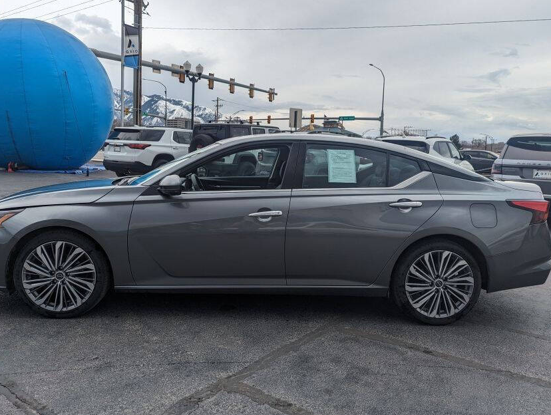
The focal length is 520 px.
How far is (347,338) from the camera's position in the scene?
159 inches

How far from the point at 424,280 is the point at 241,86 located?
1448 inches

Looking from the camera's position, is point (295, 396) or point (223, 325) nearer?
point (295, 396)

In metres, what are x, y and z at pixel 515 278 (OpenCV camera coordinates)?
(2.00, 0.59, 4.40)

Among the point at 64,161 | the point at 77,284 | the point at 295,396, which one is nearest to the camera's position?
the point at 295,396

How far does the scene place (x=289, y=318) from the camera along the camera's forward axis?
14.5 ft

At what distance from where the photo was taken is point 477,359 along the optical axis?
12.3 ft

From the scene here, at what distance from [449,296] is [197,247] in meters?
2.12

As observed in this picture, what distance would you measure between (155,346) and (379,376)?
5.18 feet

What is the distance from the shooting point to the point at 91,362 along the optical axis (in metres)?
3.43

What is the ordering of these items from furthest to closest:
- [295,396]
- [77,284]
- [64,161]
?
[64,161]
[77,284]
[295,396]

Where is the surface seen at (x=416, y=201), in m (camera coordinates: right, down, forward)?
(1.16, -0.05, 4.30)

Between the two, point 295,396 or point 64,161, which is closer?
point 295,396

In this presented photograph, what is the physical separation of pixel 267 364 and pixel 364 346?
805mm

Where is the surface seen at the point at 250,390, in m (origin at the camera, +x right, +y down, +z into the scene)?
(-0.15, 1.10, 3.13)

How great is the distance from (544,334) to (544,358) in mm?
561

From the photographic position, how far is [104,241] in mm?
4115

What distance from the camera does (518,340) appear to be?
4.15 m

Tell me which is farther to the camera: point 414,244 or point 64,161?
point 64,161

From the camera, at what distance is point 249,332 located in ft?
13.3

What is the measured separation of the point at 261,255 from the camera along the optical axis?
13.7ft

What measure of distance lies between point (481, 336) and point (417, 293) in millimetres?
577

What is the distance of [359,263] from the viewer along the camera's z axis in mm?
4263
